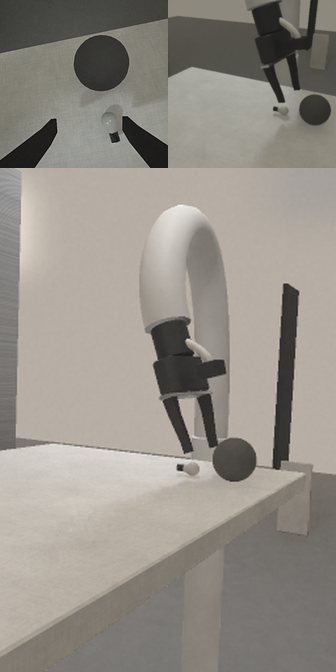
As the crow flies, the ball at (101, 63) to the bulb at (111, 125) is 76 millimetres.
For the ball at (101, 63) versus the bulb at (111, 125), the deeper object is the bulb.
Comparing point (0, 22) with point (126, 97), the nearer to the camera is point (126, 97).
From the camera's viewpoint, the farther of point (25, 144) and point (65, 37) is point (65, 37).
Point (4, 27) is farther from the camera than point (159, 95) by 937 millimetres.
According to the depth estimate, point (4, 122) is 158 millimetres from the camera.
